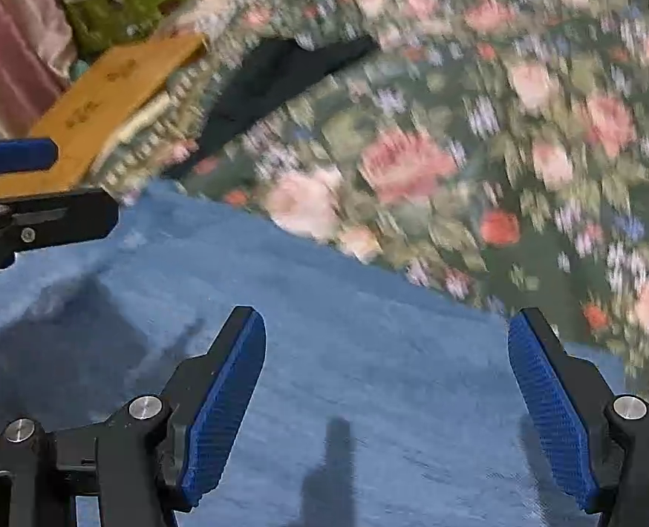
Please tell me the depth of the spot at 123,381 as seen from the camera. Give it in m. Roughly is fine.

0.21

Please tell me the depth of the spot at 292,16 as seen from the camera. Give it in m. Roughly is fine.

0.62

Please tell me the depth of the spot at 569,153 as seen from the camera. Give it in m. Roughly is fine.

0.30

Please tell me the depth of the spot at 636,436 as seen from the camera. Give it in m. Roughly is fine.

0.06

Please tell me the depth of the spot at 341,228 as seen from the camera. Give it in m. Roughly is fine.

0.31

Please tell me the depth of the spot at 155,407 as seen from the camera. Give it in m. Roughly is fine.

0.08

